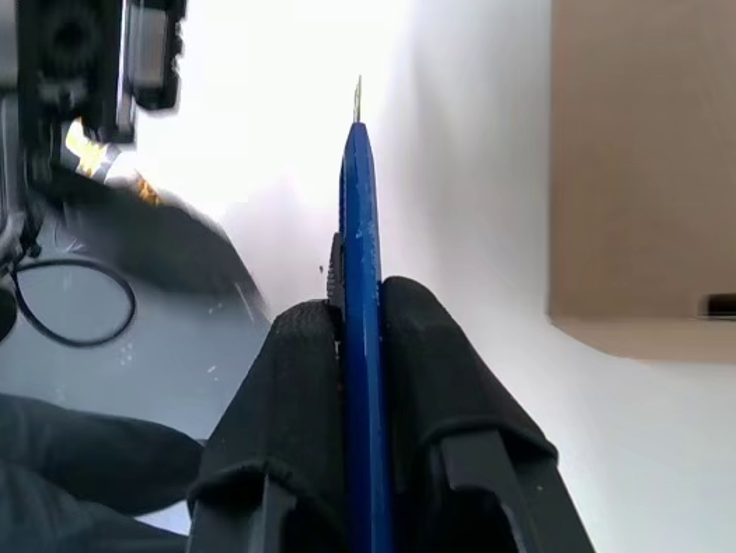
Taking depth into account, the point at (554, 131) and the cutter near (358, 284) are 0.140 m apart.
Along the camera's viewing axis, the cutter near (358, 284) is 0.082 m out.
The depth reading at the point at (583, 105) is 0.188 m.
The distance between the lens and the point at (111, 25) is 0.117 m.
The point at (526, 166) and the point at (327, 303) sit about 0.135 m from each other.
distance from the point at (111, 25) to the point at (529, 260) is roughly 0.140 m
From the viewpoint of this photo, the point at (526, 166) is 0.198 m away.
